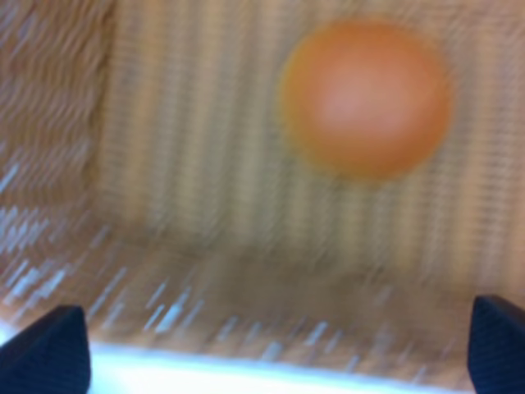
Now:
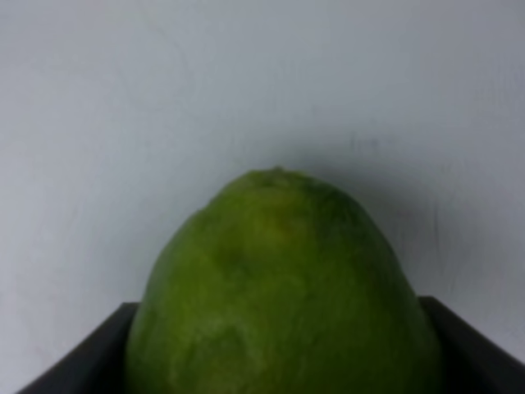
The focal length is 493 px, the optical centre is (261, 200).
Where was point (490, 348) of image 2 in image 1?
on the gripper
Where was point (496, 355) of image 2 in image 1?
on the gripper
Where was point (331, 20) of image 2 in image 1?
out of view
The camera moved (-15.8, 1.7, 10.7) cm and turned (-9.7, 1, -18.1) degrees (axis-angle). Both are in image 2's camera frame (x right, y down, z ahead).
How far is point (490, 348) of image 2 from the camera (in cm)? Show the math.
Match in image 1: it moves with the camera, so can't triangulate
Depth by eye ~ 10.0 cm
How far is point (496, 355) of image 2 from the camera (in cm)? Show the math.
Match in image 1: it moves with the camera, so can't triangulate
Depth by eye ~ 9.7 cm
